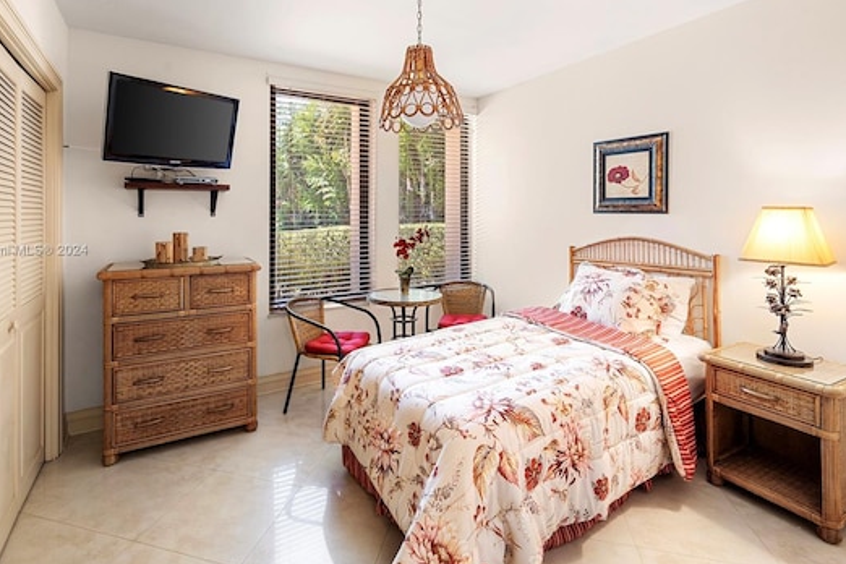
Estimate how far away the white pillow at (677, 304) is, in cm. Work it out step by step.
Edge pixels: (672, 276), (672, 338)
True size ~ 38.2 cm
Size in the image = 338 - 276 = 62 px
Focal length ~ 460 px
Depth = focal length * true size / size in the image = 460 * 38.2 / 62 = 283.4 cm
